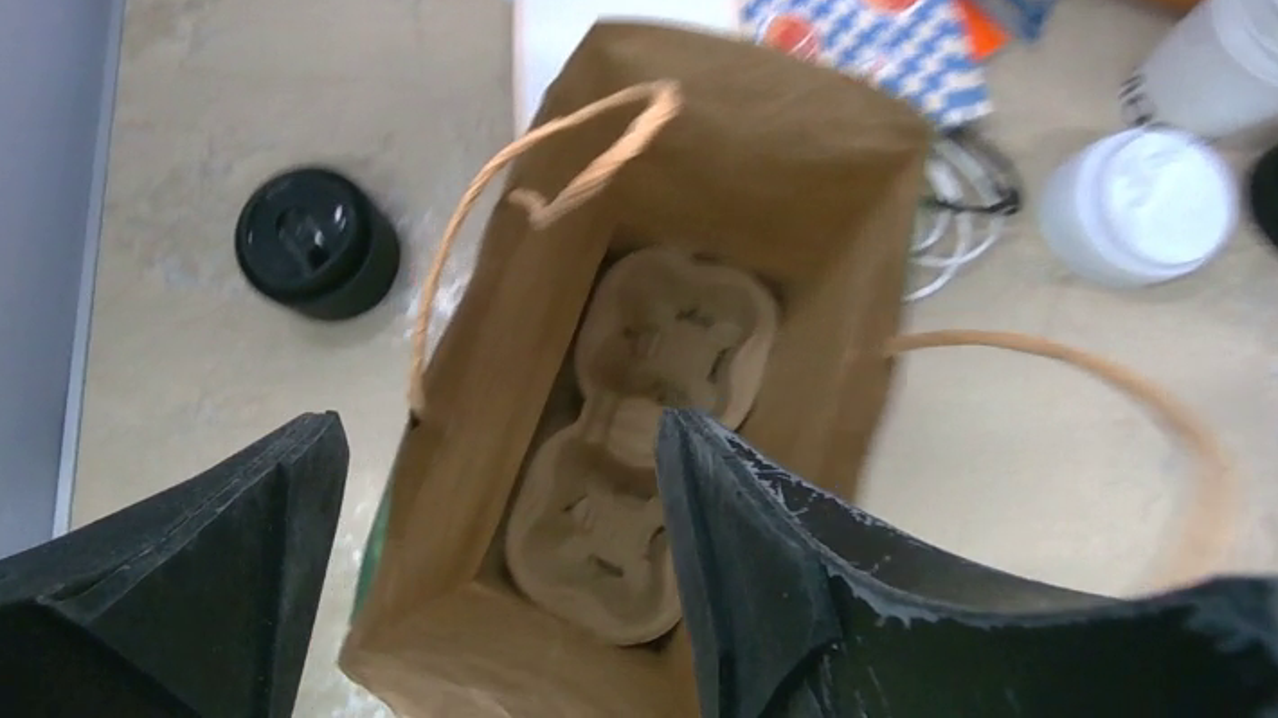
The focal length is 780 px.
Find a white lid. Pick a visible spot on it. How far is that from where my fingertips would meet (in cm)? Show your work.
Where the fingertips would meet: at (503, 424), depth ≈ 14.8 cm
White lid: at (1165, 179), depth ≈ 44.3 cm
Ahead = object depth − fingertip depth = 44.3 − 14.8 = 29.5 cm
Right of the fingertips ≈ 36.8 cm
Down from the fingertips ≈ -9.1 cm
Distance = √(ahead² + right² + down²) = √(29.5² + 36.8² + (-9.1)²) = 48.0 cm
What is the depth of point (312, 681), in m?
0.453
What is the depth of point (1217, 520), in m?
0.440
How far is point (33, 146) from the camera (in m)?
0.523
